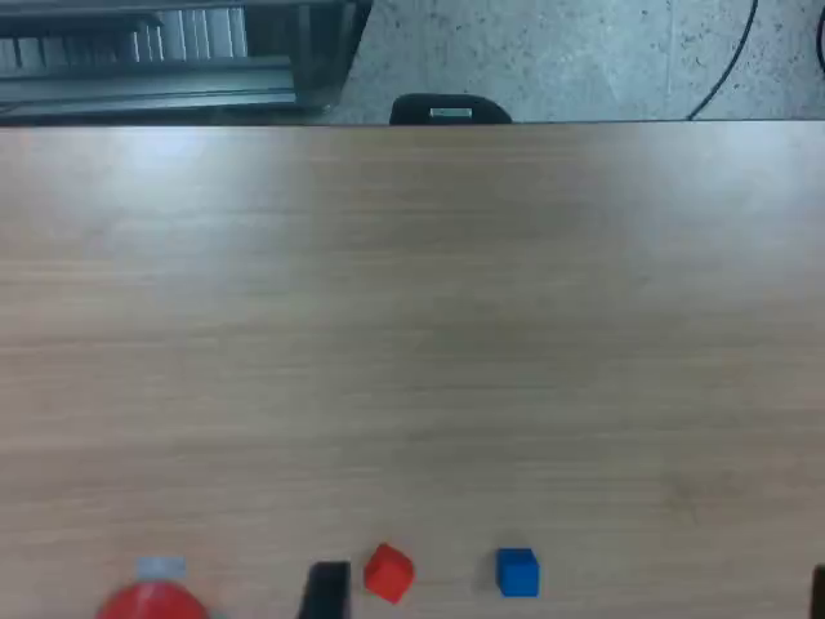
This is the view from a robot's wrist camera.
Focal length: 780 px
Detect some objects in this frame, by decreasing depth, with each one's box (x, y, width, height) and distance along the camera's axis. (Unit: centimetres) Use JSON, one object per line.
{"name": "gray metal rack", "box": [0, 0, 371, 121], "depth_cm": 104.2}
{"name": "blue cube", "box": [496, 548, 44, 49], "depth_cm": 56.3}
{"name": "red cube", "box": [364, 543, 51, 62], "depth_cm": 54.7}

